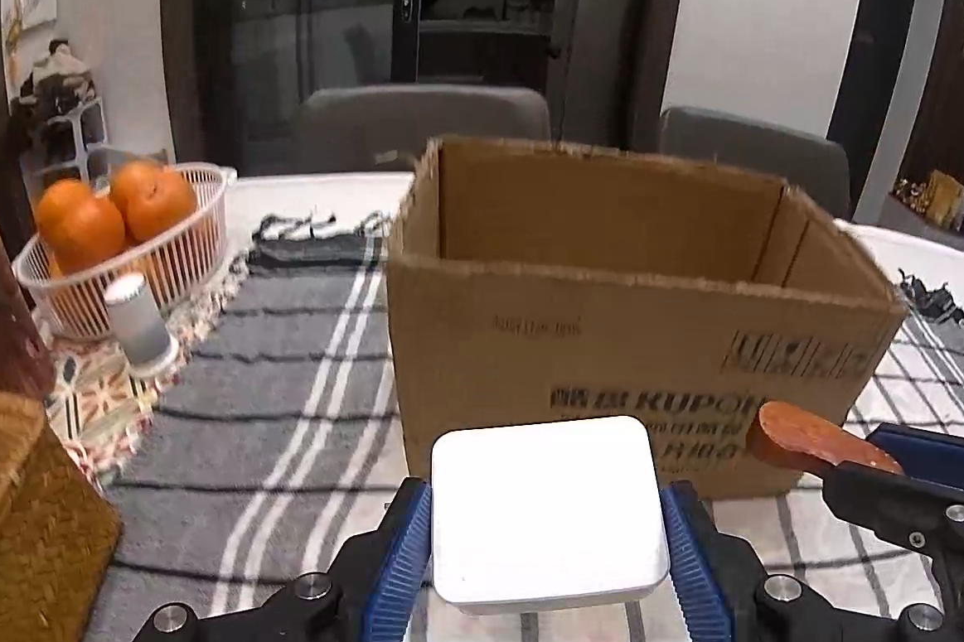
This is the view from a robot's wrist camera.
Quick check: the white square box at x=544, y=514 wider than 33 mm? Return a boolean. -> True
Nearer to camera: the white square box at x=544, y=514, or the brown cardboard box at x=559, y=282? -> The white square box.
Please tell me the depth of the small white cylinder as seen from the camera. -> 290 mm.
